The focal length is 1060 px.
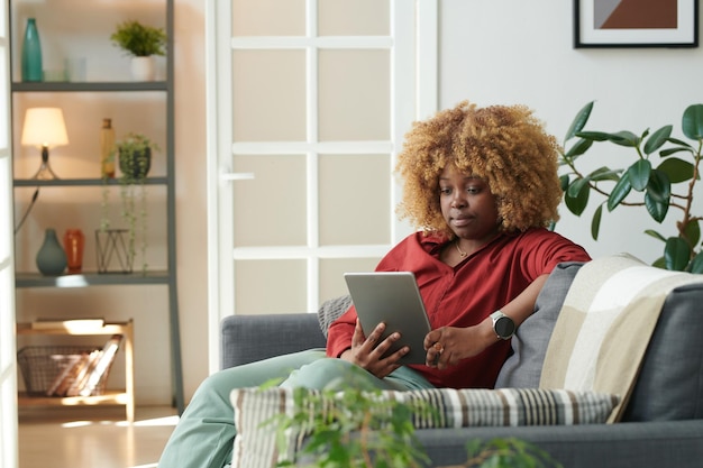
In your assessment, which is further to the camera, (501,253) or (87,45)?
(87,45)

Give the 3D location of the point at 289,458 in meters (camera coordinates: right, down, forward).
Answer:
(-0.09, 0.31, 1.46)

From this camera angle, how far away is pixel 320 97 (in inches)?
166

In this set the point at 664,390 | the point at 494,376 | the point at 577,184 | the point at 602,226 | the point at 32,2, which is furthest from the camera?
the point at 32,2

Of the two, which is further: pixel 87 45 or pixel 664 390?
pixel 87 45

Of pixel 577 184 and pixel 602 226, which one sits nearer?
pixel 577 184

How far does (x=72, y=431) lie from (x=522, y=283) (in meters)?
2.67

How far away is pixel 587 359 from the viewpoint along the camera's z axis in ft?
6.23

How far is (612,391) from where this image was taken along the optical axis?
1759 mm

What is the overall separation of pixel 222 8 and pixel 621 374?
2771mm

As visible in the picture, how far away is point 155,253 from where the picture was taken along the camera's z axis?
500 cm

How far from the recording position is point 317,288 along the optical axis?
420 cm

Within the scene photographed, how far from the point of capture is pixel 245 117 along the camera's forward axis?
13.7 ft

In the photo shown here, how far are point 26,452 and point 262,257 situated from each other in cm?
121

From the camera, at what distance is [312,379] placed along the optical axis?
196 centimetres

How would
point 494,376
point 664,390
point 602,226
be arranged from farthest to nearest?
point 602,226 > point 494,376 > point 664,390

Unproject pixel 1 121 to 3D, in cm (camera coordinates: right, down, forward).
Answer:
(-115, -37, 350)

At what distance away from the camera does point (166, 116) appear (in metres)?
4.79

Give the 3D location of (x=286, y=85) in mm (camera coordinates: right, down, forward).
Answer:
(-255, -586, 4195)

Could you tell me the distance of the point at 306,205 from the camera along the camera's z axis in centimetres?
422

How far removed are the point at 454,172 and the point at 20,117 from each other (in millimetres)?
2953

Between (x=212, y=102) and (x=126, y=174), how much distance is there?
737 millimetres

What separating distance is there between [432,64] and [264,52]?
2.17 feet
